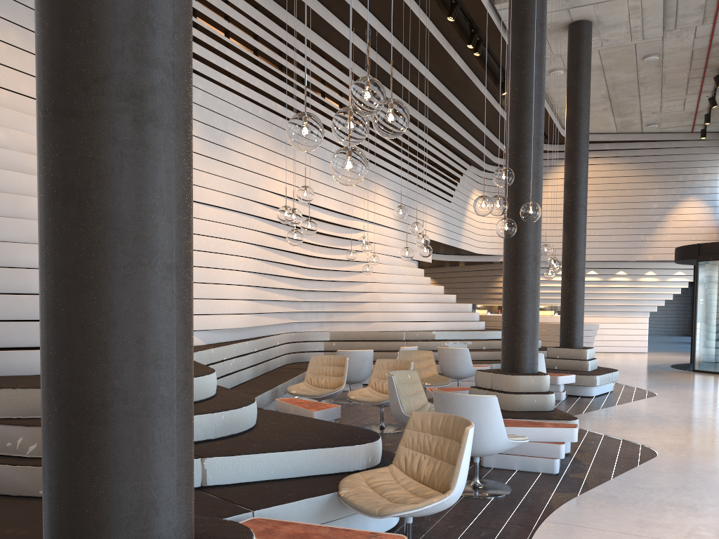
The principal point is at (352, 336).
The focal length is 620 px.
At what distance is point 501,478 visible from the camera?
500cm

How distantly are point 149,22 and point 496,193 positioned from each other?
57.4ft

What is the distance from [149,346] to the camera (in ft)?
4.89

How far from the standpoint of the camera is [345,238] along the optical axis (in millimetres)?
10617

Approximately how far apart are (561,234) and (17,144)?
15.6 metres

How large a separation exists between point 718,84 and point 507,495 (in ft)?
38.1

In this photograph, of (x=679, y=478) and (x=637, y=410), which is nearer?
(x=679, y=478)

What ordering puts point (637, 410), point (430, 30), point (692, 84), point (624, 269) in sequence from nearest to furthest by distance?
point (637, 410) → point (430, 30) → point (692, 84) → point (624, 269)

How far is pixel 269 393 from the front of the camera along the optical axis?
7338 millimetres

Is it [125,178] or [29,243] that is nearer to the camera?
[125,178]

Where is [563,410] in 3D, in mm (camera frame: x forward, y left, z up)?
(8354, -2850, -996)

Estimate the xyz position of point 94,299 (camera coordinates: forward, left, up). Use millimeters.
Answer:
(1438, 599, 86)

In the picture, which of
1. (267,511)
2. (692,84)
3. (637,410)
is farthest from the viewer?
(692,84)

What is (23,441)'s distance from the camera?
3.29 meters

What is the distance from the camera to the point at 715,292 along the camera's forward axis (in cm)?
1300

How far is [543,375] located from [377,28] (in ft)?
20.6

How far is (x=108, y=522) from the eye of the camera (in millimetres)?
1468

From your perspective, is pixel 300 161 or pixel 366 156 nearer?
pixel 300 161

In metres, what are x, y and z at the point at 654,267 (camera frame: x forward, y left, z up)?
(17.98, -8.78, 2.02)

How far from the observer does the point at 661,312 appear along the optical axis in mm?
32293

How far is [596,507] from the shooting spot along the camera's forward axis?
14.0ft

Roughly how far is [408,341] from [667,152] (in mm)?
10745

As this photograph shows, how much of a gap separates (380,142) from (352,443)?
28.6ft
